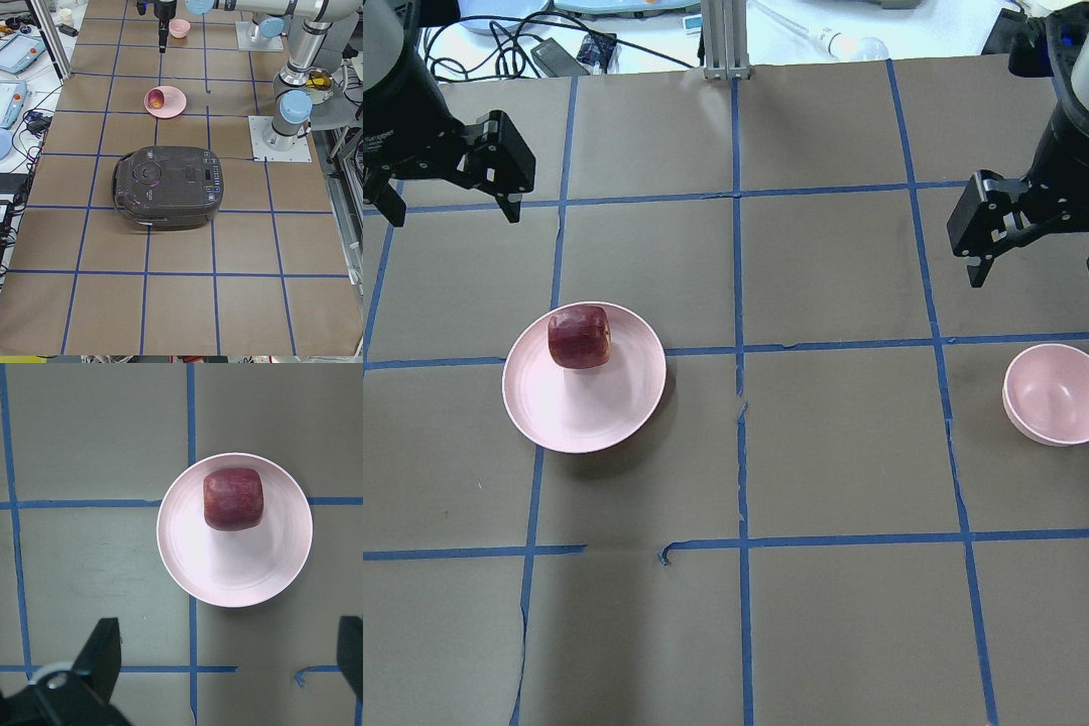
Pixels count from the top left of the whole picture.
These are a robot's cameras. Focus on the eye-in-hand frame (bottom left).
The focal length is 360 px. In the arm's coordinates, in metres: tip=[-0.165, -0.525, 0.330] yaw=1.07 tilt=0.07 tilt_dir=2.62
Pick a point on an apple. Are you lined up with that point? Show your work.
Apple: pixel (233, 498)
Going straight down, the gripper lands at: (215, 534)
Offset right in the image ≈ 0.019 m
Offset up in the image ≈ 0.050 m
Image right, in the arm's axes = (cos(yaw), sin(yaw)) = (cos(1.07), sin(1.07)) = (0.480, 0.877)
Image up, in the arm's axes = (-sin(yaw), cos(yaw)) = (-0.877, 0.480)
Move = offset right × image right + offset up × image up = 0.019 × (0.480, 0.877) + 0.050 × (-0.877, 0.480) = (-0.035, 0.041) m
Target = tip + move = (-0.165, -0.525) + (-0.035, 0.041) = (-0.200, -0.484) m
Distance to move = √((-0.035)² + 0.041²) = 0.054 m
Lined up (within 0.02 m)? 0.054 ≥ 0.02, so no
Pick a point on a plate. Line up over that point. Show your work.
Plate: pixel (234, 572)
Going straight down, the gripper lands at: (215, 534)
Offset right in the image ≈ 0.025 m
Offset up in the image ≈ -0.050 m
Image right, in the arm's axes = (cos(yaw), sin(yaw)) = (cos(1.07), sin(1.07)) = (0.480, 0.877)
Image up, in the arm's axes = (-sin(yaw), cos(yaw)) = (-0.877, 0.480)
Move = offset right × image right + offset up × image up = 0.025 × (0.480, 0.877) + (-0.050) × (-0.877, 0.480) = (0.056, -0.002) m
Target = tip + move = (-0.165, -0.525) + (0.056, -0.002) = (-0.109, -0.527) m
Distance to move = √(0.056² + (-0.002)²) = 0.056 m
Lined up to begin with (within 0.02 m)? 0.056 ≥ 0.02, so no
